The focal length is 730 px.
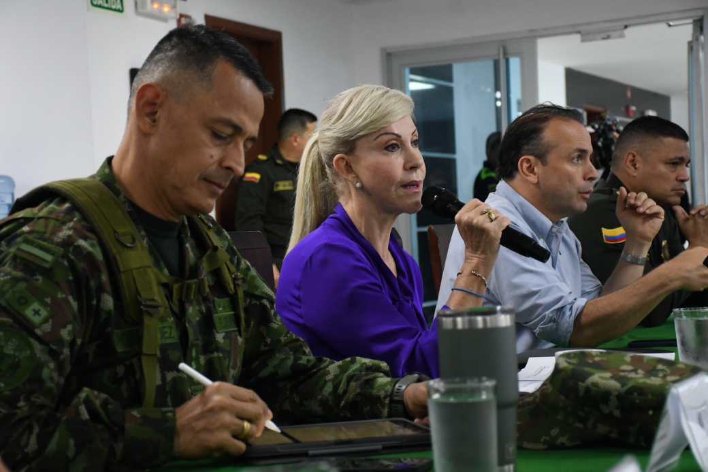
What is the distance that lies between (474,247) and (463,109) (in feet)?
16.7

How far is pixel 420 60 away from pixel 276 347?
562 centimetres

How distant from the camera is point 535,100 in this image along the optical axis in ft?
20.0

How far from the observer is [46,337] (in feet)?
2.88

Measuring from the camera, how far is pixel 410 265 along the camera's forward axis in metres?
1.84

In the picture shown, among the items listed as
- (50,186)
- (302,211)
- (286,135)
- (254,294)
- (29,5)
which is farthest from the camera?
(286,135)

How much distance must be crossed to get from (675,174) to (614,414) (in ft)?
7.89

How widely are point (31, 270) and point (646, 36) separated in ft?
28.9

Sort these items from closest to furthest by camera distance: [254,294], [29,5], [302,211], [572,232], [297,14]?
[254,294] < [302,211] < [572,232] < [29,5] < [297,14]

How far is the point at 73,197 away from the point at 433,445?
0.63m

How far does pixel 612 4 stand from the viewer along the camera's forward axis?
580 centimetres

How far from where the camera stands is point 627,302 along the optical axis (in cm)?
174

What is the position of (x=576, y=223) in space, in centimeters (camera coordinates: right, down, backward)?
(80, -5, -261)

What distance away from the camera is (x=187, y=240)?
3.91 feet

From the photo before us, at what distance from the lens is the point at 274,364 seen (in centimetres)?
123

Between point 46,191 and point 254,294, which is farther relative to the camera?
point 254,294

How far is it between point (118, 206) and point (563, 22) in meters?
5.59

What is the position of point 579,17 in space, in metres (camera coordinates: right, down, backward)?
(1.84, -1.78, -5.91)

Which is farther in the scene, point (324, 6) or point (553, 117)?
point (324, 6)

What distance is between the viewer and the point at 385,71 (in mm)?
6656

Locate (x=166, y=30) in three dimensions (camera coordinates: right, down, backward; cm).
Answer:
(-116, -127, -450)

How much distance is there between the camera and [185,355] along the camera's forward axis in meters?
1.09

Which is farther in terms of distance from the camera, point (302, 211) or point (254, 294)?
point (302, 211)
